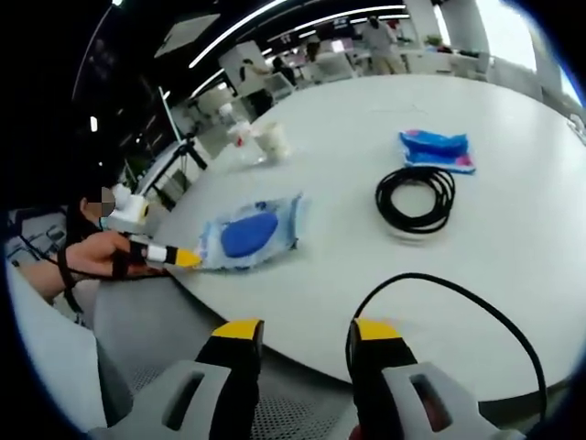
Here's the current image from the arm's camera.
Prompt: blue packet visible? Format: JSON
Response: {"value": true}

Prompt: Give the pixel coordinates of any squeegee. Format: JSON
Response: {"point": null}

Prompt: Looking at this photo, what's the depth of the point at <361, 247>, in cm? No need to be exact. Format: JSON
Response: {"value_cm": 22}

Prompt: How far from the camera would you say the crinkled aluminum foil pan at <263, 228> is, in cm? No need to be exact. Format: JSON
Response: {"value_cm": null}

